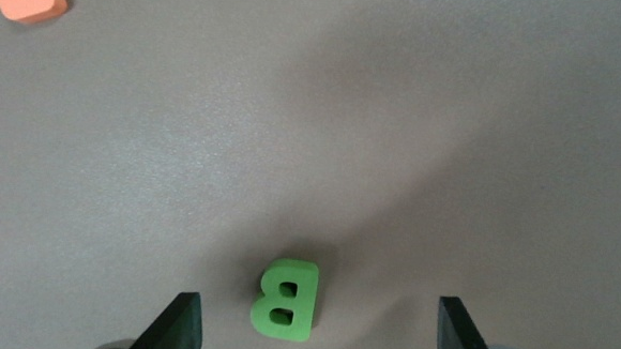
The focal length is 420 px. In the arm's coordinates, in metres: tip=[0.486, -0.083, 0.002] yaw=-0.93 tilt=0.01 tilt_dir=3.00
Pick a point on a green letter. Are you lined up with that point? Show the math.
Green letter: pixel (282, 315)
Where the gripper would land: (321, 307)
Gap right in the picture ≈ -0.015 m
Gap up in the picture ≈ -0.001 m
Picture right, in the arm's axes = (cos(yaw), sin(yaw)) = (cos(-0.93), sin(-0.93)) = (0.598, -0.802)
Picture up, in the arm's axes = (-sin(yaw), cos(yaw)) = (0.802, 0.598)
Move = gap right * picture right + gap up * picture up = -0.015 * (0.598, -0.802) + (-0.001) * (0.802, 0.598) = (-0.010, 0.011) m
New position = tip + move = (0.486, -0.083) + (-0.010, 0.011) = (0.476, -0.072) m
Distance to move = sqrt((-0.010)^2 + 0.011^2) = 0.015 m
Lined up (within 0.02 m)? 0.015 < 0.02, so yes
